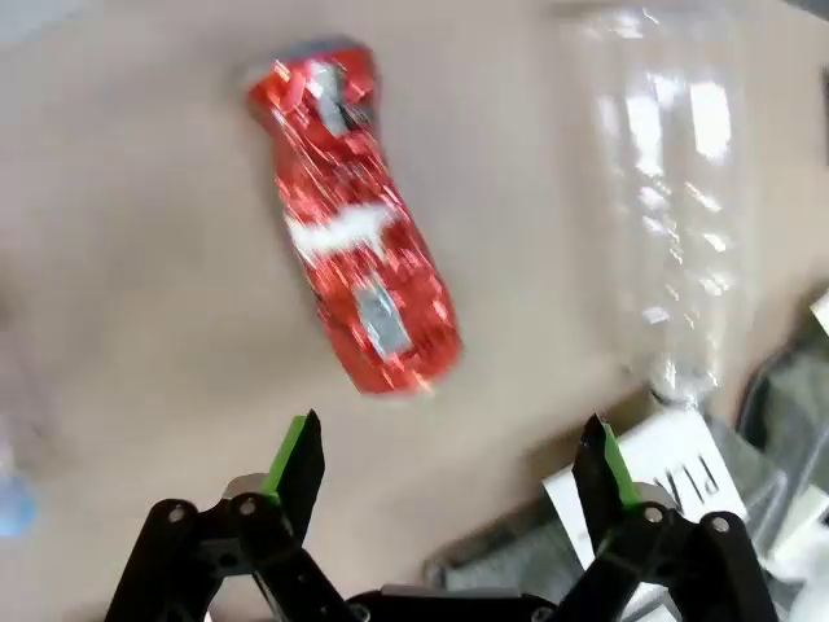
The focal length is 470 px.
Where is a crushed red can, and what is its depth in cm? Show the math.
Pixel: (384, 303)
Opposite edges: (293, 240), (405, 204)
Size in the image = √((405 − 293)² + (240 − 204)²) = 118 px
Real size ≈ 4.3 cm
Distance from the camera = focal length × real size / size in the image = 470 × 4.3 / 118 = 17.1 cm
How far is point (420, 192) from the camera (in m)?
0.207
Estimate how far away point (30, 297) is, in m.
0.159
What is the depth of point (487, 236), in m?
0.227
